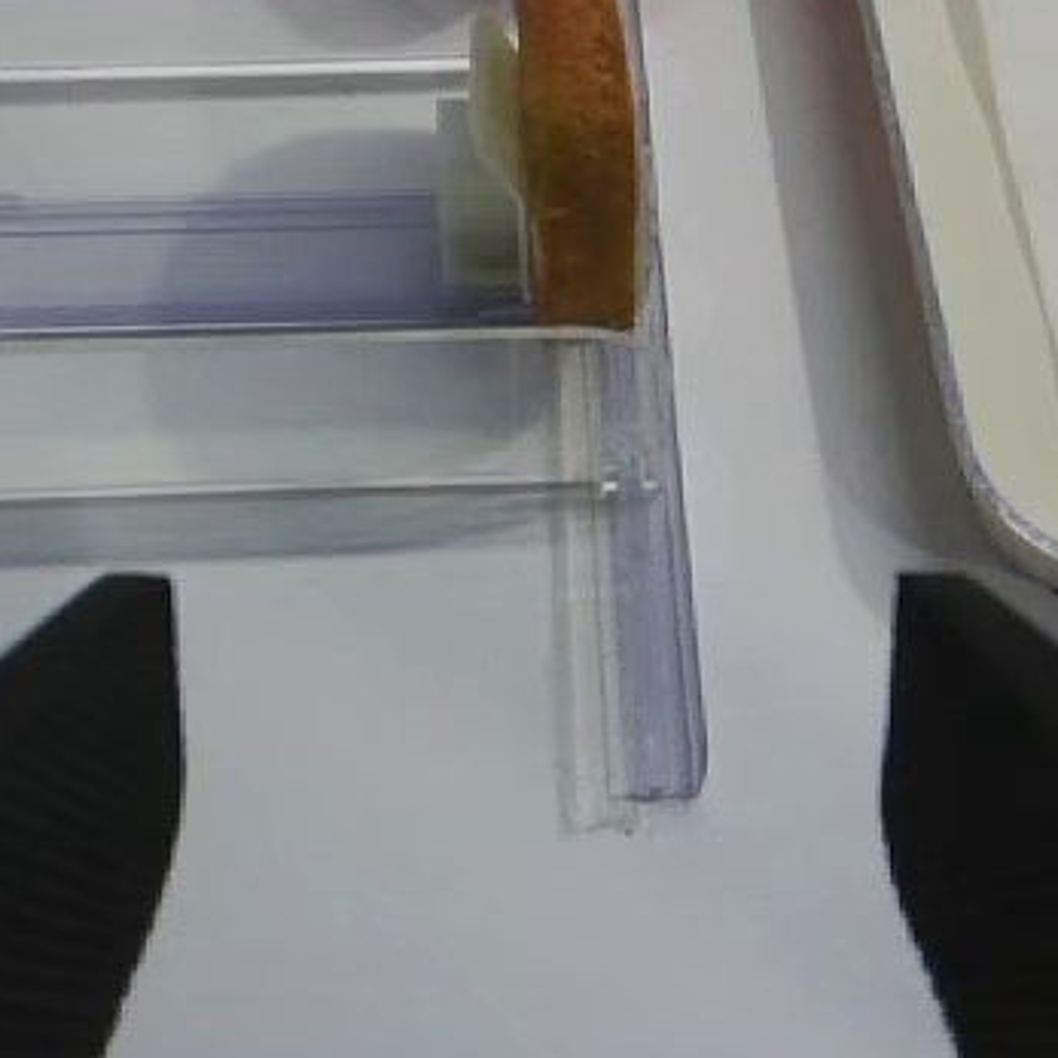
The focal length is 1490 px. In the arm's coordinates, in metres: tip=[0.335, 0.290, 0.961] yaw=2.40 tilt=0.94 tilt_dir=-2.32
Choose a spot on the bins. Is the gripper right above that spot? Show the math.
Bins: at (208, 266)
Spot straight below the gripper: (523, 1000)
Gap right in the picture: about -0.070 m
Gap up in the picture: about 0.157 m
Picture right, in the arm's axes = (cos(yaw), sin(yaw)) = (cos(2.40), sin(2.40)) = (-0.737, 0.675)
Picture up, in the arm's axes = (-sin(yaw), cos(yaw)) = (-0.675, -0.737)
Move = gap right * picture right + gap up * picture up = -0.070 * (-0.737, 0.675) + 0.157 * (-0.675, -0.737) = (-0.054, -0.163) m
New position = tip + move = (0.335, 0.290) + (-0.054, -0.163) = (0.281, 0.127) m
Length of the move = sqrt((-0.054)^2 + (-0.163)^2) = 0.172 m
Lined up (within 0.02 m)? 0.172 >= 0.02, so no
